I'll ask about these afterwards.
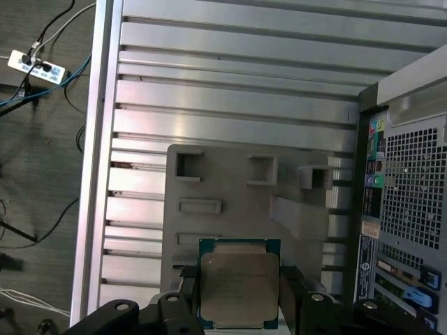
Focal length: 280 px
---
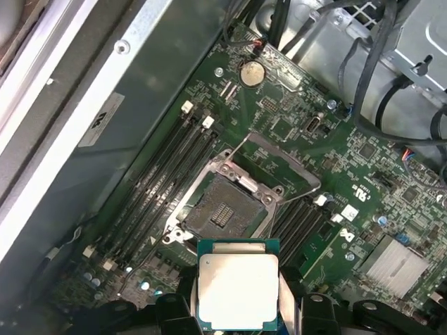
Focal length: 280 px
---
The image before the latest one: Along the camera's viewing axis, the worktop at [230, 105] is 377mm out.
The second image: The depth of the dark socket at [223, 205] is 248mm.
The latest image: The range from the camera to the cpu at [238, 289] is 143mm.
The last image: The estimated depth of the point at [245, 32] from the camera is 236mm.
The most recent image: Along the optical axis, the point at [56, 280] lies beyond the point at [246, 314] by 109mm.
